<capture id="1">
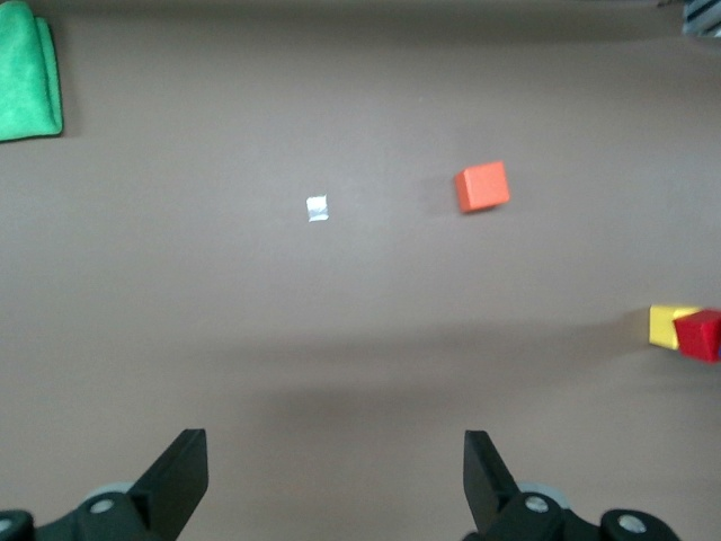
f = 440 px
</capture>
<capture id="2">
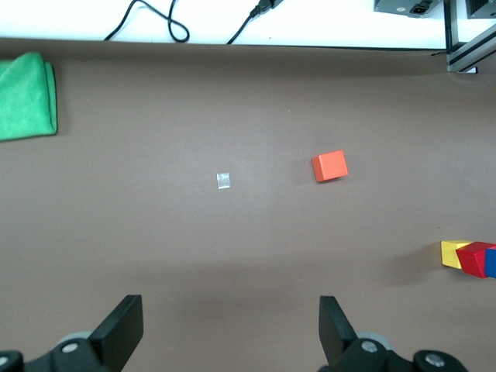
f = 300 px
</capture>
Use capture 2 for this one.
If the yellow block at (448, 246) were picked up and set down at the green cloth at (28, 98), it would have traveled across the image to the left.
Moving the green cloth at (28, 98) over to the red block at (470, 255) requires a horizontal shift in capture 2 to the right.
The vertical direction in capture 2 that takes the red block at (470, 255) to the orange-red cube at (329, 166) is up.
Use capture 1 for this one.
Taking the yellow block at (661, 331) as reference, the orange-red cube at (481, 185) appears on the left side in the photo.
